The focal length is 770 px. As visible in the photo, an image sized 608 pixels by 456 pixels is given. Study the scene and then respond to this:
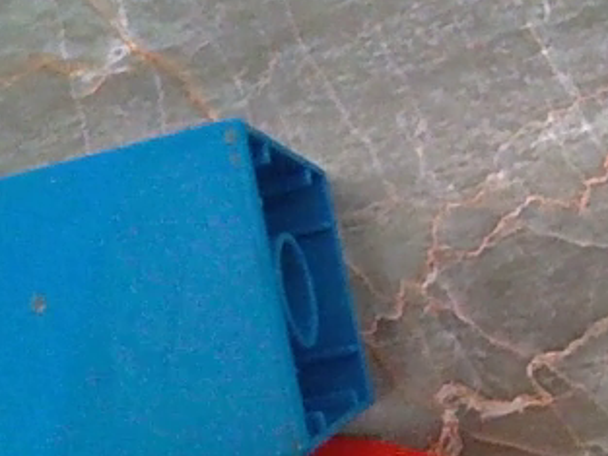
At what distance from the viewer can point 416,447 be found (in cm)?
9.6

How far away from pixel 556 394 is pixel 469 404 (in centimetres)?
1.1

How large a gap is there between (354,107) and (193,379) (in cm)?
4.6

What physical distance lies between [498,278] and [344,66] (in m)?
0.034

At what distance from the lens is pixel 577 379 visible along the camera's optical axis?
0.298ft

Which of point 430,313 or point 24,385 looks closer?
point 24,385

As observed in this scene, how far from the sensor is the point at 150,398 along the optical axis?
7.2 centimetres

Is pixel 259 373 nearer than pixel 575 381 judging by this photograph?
Yes

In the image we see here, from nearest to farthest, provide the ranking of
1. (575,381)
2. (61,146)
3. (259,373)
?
(259,373) < (575,381) < (61,146)

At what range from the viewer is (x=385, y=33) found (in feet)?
0.332

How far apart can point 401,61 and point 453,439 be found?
49 mm

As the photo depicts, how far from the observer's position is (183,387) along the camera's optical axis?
7.1 cm

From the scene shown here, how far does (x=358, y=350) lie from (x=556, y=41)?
1.82 inches

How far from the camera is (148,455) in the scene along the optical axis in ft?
0.234

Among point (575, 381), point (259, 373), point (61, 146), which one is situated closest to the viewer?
point (259, 373)

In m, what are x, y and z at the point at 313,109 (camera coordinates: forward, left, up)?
(0.103, -0.002, 0.015)

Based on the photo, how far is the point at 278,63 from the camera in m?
0.105

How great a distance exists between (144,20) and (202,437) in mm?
63

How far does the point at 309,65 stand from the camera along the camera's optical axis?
0.104m

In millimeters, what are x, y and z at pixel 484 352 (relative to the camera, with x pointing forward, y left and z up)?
(94, -23, -16)

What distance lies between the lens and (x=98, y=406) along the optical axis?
0.239 feet

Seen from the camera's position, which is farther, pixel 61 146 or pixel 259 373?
pixel 61 146

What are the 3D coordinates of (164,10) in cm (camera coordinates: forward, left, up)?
(11.0, 1.8, 2.9)
